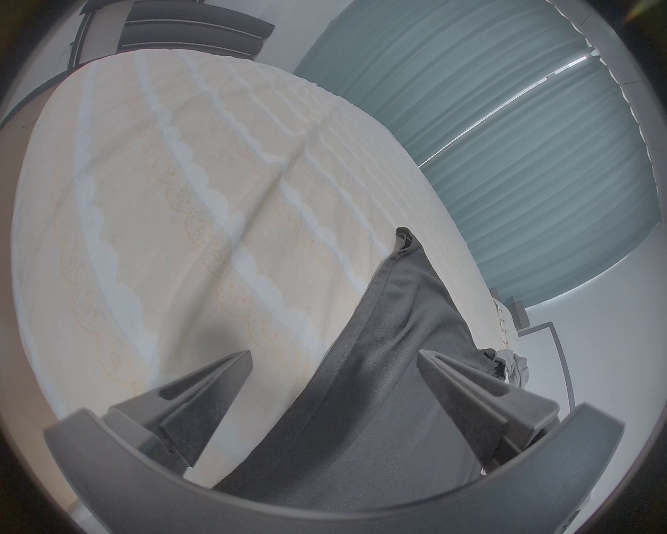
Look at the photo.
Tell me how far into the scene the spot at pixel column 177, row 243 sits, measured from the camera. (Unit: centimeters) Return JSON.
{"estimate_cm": 8.2}
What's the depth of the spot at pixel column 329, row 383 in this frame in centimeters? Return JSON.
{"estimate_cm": 10.6}
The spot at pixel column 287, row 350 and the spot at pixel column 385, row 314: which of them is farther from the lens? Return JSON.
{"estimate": "spot at pixel column 385, row 314"}
